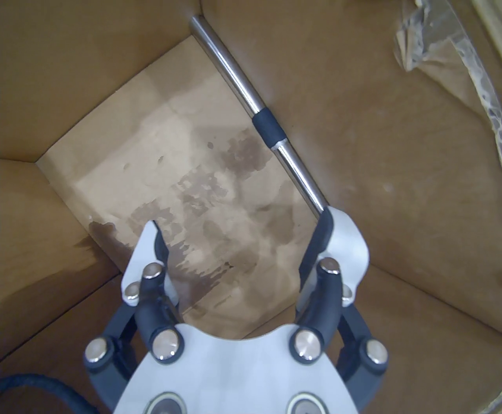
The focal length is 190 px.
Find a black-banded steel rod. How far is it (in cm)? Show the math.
Location: (264, 120)
Opposite edges: (251, 119), (268, 108)
Apparent size = sqrt((268 - 251)^2 + (119 - 108)^2) = 20 px
Real size ≈ 1.8 cm
Depth = focal length * real size / apparent size = 190 * 1.8 / 20 = 17.1 cm
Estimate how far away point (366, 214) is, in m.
0.14
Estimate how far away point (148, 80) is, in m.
0.18
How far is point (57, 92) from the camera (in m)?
0.14
